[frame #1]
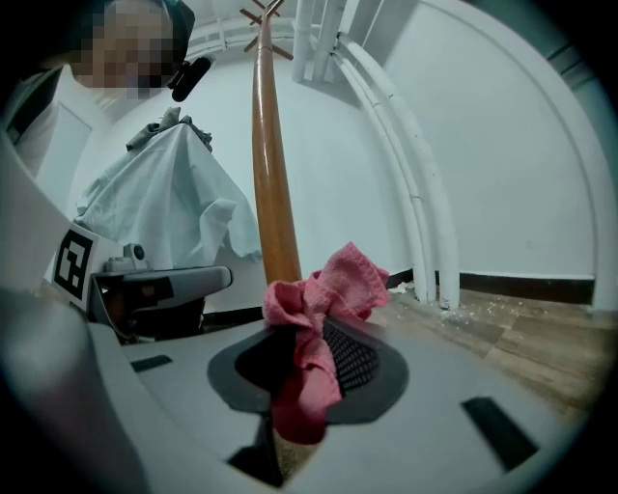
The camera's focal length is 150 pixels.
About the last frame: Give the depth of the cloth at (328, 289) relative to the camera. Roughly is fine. 108 millimeters.
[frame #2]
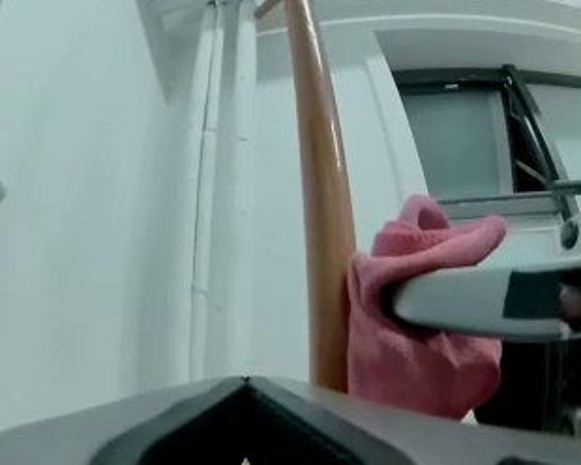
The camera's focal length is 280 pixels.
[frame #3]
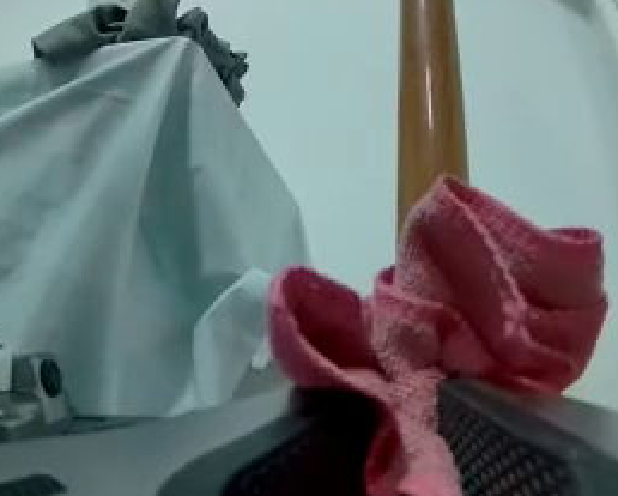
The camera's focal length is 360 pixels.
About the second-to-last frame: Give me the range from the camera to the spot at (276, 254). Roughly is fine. 814 millimeters.
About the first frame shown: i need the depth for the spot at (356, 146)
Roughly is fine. 862 millimeters.
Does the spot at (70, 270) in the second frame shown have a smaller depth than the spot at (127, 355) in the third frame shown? Nope.
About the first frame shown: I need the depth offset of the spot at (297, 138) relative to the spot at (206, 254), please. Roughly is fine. 574 millimeters.
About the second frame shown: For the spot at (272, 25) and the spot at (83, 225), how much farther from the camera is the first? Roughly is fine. 457 millimeters.
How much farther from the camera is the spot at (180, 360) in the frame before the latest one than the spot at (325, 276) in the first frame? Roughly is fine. 604 millimeters.
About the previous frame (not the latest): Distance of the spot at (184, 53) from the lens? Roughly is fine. 1157 millimeters.
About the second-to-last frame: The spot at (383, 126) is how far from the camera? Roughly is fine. 1038 millimeters.
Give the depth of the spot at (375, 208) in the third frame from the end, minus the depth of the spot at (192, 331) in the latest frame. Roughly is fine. 552 millimeters.
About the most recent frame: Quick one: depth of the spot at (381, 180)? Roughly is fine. 817 millimeters.
